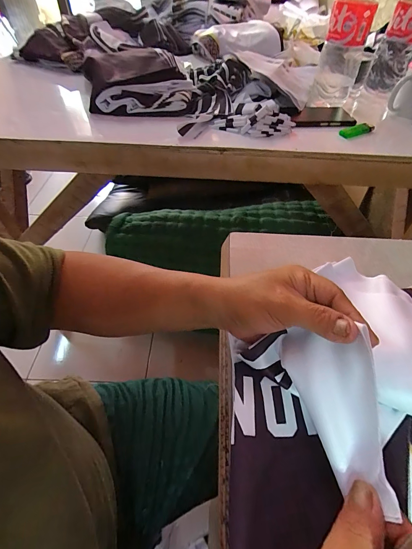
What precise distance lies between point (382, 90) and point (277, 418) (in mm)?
841

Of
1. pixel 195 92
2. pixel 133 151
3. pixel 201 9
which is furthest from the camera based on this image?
pixel 201 9

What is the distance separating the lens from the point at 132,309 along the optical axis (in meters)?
0.319

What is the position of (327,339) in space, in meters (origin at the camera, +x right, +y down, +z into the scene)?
(0.100, 0.050, 0.246)

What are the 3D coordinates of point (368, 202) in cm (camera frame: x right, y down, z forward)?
(63.9, -29.2, 109.3)

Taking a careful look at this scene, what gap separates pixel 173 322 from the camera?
32.2cm

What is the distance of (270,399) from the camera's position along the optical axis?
0.285m

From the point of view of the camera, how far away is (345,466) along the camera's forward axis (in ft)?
0.772

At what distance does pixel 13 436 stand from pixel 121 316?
0.124 meters

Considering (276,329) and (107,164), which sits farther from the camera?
(107,164)

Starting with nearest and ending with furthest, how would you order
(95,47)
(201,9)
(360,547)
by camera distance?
(360,547) → (95,47) → (201,9)

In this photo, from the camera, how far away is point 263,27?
0.784 m

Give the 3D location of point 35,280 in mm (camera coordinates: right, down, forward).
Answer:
(-172, 2, 302)

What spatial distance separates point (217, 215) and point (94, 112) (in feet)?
1.857

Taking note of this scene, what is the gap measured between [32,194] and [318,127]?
6.157ft

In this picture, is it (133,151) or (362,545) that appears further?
(133,151)

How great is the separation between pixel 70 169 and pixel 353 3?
627mm

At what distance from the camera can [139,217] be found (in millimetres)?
1123

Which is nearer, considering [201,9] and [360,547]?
[360,547]

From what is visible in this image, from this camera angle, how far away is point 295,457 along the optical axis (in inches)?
10.53

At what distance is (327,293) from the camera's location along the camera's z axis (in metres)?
0.259

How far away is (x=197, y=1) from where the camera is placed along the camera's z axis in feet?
3.068

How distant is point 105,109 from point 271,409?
23.51 inches
